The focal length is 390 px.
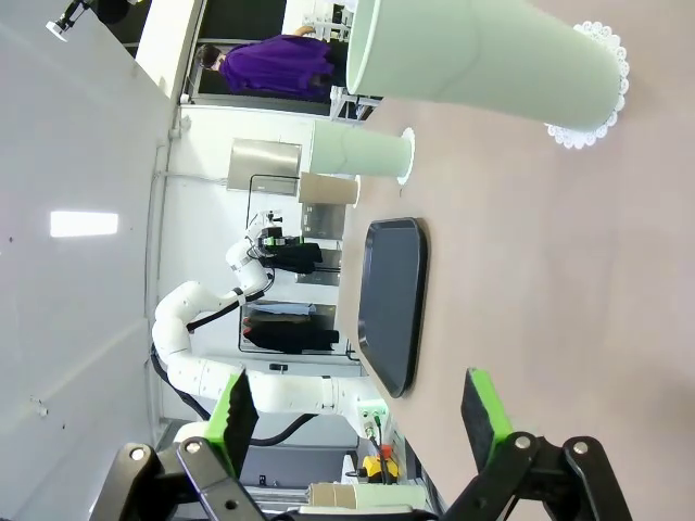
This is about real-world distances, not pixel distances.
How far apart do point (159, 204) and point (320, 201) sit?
140.15 inches

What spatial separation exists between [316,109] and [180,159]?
5.582ft

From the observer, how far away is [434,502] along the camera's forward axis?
69.9cm

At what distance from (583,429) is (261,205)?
168.91 inches

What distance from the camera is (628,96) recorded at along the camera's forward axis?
0.579ft

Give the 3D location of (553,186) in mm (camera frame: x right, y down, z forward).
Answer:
(146, -61, 257)

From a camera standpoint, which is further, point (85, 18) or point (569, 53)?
point (85, 18)

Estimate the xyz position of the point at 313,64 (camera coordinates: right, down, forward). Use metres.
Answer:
(-0.241, -1.253, 2.173)

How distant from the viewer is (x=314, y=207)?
169.76 inches

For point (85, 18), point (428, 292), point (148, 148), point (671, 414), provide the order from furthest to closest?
1. point (148, 148)
2. point (85, 18)
3. point (428, 292)
4. point (671, 414)

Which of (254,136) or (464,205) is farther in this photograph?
(254,136)

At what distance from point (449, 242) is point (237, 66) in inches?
93.05

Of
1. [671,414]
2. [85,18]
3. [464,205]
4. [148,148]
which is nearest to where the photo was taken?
[671,414]

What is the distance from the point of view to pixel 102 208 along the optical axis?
277.7 centimetres

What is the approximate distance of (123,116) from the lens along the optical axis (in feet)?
9.356

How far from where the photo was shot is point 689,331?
138 millimetres

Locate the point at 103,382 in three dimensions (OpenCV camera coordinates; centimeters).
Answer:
(-217.7, 98.4, 287.0)

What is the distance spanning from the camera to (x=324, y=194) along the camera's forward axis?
3.388 feet

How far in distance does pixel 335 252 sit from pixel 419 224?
381.8 centimetres

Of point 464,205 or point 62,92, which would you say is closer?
point 464,205

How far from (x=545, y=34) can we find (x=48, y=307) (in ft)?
9.554

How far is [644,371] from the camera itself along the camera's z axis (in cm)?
16.4

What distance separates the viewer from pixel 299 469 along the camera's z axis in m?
4.487
